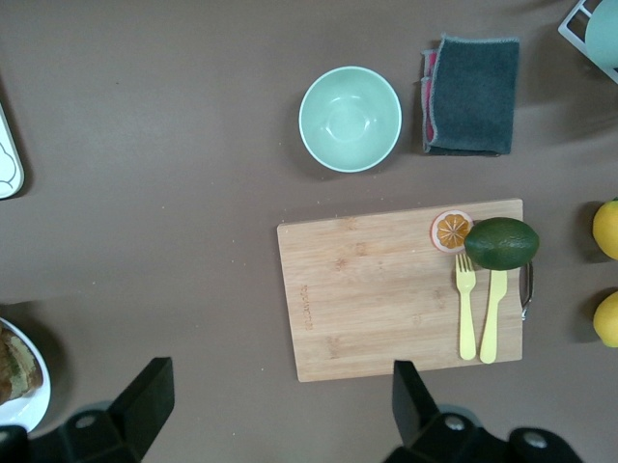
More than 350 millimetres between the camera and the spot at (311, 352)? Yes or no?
yes
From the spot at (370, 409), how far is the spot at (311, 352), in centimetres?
approx. 13.9 centimetres
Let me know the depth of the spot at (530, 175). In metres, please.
approx. 0.496 metres
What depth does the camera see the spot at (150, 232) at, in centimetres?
approx. 52.2 centimetres
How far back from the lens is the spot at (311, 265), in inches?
approx. 20.2 inches
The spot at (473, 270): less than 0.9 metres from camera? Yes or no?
yes
